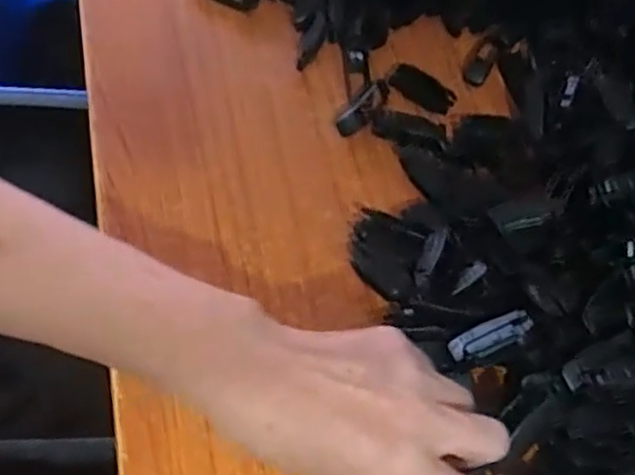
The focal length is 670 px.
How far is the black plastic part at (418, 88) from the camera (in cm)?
49.8
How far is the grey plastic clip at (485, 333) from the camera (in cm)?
37.3
